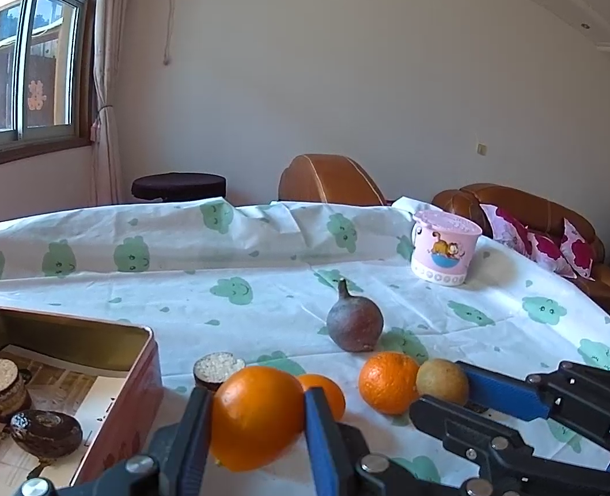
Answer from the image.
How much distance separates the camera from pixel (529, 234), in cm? 225.7 cm
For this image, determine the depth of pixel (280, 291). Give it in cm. 37.5 cm
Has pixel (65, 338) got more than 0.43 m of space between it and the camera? No
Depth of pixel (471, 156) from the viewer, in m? 2.660 m
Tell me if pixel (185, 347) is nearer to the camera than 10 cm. No
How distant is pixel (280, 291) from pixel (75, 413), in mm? 244 mm
